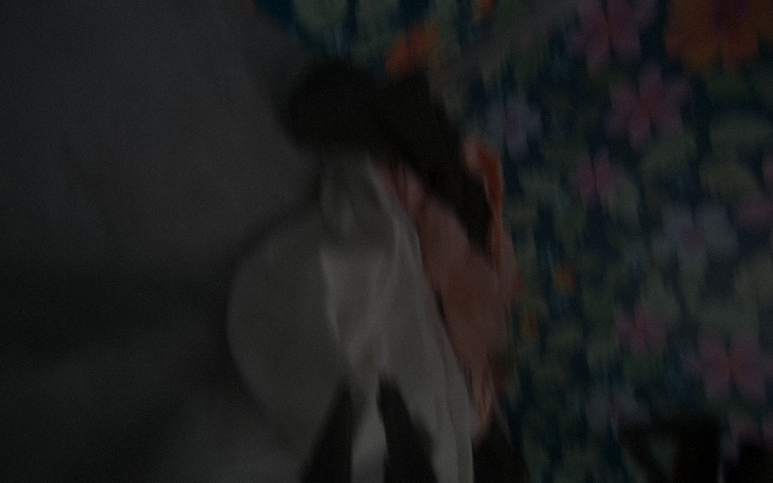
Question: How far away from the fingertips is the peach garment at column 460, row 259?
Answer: 12.1 centimeters

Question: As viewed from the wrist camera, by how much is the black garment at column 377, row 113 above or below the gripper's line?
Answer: 8.1 centimeters up

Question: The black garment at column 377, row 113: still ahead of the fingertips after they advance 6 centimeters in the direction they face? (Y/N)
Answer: Y

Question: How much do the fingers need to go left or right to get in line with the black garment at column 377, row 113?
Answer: 0.5 centimeters to the right

